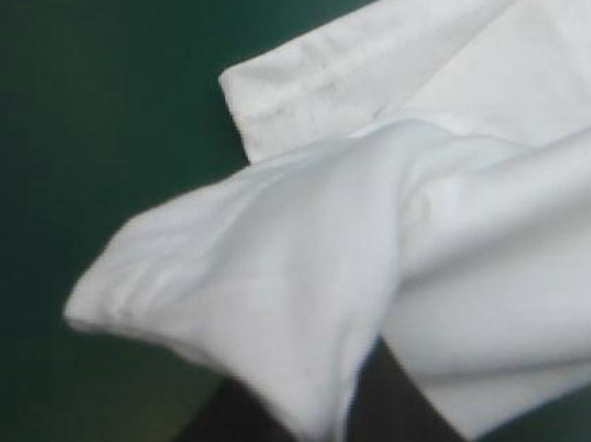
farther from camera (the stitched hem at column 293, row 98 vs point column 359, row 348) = stitched hem at column 293, row 98
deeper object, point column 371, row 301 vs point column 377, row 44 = point column 377, row 44
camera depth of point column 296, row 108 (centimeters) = 25.1
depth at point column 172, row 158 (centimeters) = 26.8
